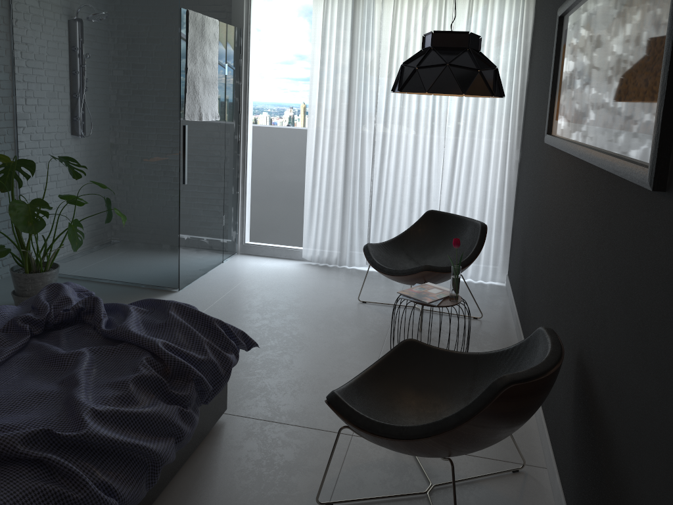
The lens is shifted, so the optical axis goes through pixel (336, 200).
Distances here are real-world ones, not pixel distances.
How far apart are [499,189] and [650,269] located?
3.56m

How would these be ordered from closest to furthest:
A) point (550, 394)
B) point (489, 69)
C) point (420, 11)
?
point (550, 394)
point (489, 69)
point (420, 11)

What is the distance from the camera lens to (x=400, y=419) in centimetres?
229

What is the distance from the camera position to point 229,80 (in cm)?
507

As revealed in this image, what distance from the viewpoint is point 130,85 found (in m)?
4.29

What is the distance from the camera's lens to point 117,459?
1.71 m

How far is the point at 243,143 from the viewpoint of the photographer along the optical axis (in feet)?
17.8

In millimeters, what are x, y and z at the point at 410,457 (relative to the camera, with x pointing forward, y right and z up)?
(2518, 321, -1116)

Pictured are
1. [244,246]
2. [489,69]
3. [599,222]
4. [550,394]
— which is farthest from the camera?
[244,246]

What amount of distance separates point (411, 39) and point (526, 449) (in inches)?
134

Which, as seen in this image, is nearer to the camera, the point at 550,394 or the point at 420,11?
the point at 550,394

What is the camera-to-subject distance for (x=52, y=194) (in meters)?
4.57

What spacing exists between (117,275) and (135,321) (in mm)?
2491

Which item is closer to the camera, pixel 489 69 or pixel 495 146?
pixel 489 69

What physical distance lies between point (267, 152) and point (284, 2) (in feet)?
4.46

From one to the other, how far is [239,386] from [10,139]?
9.50ft

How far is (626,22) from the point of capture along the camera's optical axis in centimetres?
184

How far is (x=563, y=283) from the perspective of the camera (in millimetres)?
2535

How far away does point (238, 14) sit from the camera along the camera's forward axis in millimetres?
5232

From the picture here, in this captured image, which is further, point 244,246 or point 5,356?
point 244,246

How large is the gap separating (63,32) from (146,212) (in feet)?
4.82

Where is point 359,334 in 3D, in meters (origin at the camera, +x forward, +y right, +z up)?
(3.83, 0.15, -0.88)

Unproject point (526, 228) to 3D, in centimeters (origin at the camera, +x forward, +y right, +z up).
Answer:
(399, 131, -19)
